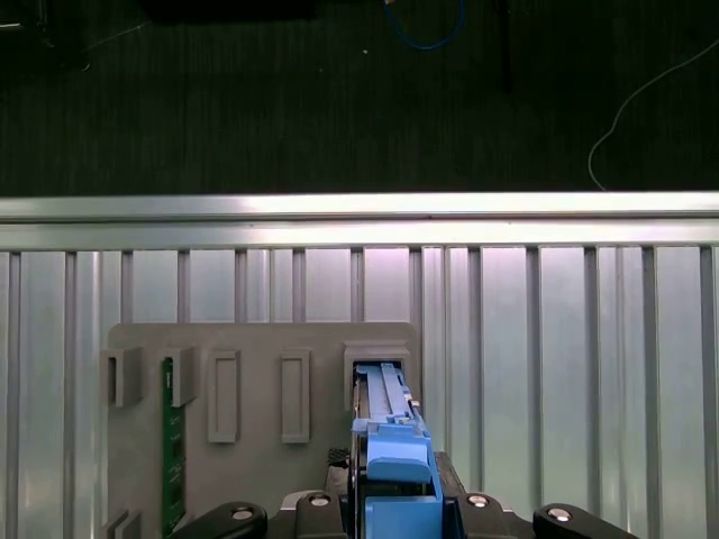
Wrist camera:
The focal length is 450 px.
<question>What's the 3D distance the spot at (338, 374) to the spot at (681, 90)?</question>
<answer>49.4 in</answer>
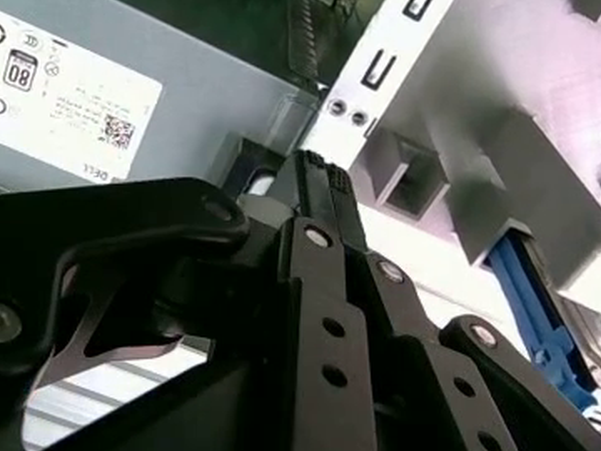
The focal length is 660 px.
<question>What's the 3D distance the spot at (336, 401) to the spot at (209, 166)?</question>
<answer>5.8 in</answer>
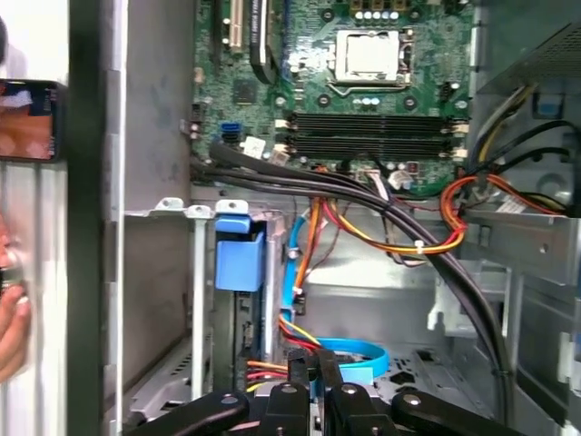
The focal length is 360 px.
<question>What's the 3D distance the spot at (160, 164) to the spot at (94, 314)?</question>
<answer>5.4 in</answer>
